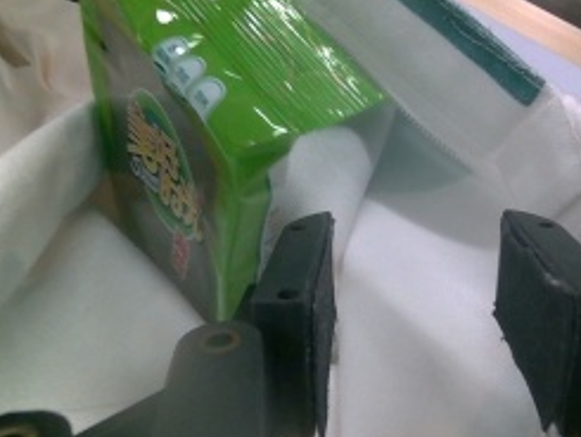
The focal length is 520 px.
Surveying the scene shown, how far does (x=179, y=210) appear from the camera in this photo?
0.176 m

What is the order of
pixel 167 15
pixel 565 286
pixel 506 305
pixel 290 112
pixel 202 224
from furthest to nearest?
pixel 202 224 > pixel 167 15 > pixel 290 112 > pixel 506 305 > pixel 565 286

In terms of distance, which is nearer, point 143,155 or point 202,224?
point 202,224

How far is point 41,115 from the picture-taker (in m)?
0.270

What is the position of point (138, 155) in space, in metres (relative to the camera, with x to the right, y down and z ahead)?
(-0.052, -0.022, 0.191)

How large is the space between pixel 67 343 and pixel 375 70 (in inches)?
5.23

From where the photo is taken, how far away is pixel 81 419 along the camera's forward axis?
6.32 inches

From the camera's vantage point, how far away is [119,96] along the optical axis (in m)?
0.184

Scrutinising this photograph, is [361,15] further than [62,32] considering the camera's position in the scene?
No

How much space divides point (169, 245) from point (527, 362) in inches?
5.53

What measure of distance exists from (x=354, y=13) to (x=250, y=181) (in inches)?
2.60

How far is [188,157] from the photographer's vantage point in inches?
5.88

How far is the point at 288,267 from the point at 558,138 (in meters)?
0.070

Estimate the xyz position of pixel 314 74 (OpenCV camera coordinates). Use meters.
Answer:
(0.006, -0.033, 0.121)

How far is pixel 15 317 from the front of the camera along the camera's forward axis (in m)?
0.187

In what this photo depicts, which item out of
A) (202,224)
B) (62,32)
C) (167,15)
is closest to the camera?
(167,15)

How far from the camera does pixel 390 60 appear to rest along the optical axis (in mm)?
146

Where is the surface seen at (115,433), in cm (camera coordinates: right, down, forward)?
(-2.1, 2.6, 6.6)

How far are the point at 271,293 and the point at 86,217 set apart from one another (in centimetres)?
17.1

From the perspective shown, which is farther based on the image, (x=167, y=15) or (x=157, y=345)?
(x=157, y=345)

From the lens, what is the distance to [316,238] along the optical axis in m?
0.093

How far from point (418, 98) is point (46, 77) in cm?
20.2

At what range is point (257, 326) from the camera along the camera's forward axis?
0.074 meters
